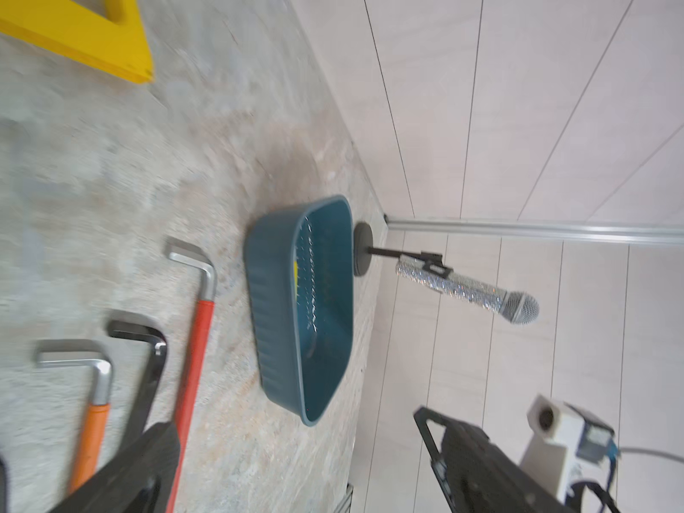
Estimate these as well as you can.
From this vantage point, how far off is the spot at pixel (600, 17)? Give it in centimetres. 33.5 centimetres
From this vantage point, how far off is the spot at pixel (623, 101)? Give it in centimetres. 42.8 centimetres
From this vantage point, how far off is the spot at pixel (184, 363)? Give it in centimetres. 22.0 centimetres
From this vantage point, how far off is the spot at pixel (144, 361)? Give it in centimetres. 18.8 centimetres
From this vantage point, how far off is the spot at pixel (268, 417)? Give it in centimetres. 34.8 centimetres
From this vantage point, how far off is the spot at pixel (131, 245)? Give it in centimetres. 17.5 centimetres
